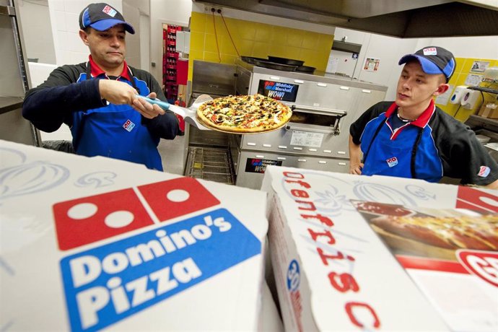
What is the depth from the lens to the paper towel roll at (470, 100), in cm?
319.6
